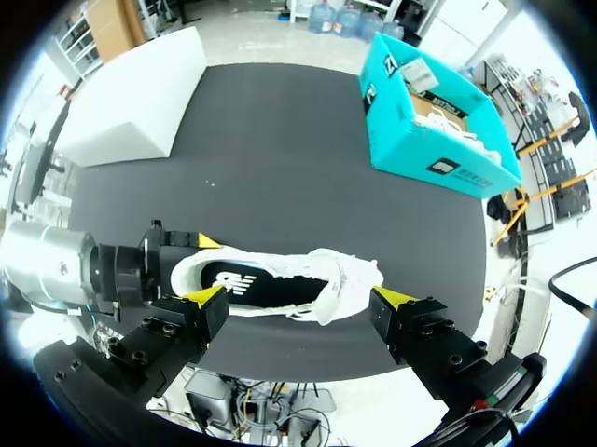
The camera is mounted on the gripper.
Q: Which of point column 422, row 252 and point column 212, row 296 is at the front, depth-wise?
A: point column 212, row 296
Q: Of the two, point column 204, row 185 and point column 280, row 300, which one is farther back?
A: point column 204, row 185
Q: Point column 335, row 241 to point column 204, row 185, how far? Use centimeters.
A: 24.6
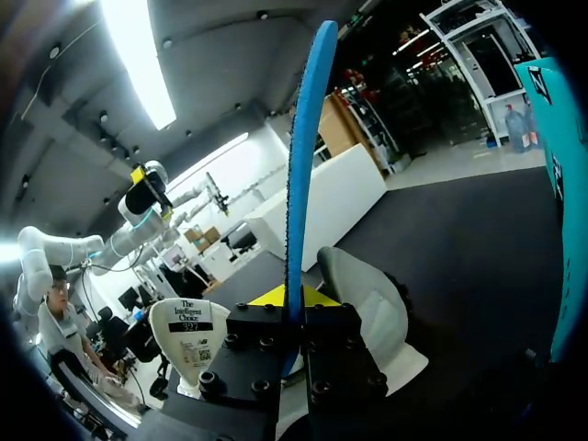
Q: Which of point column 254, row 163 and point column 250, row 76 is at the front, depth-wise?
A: point column 250, row 76
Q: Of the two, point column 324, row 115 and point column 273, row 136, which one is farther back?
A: point column 273, row 136
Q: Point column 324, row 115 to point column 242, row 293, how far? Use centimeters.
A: 343.7
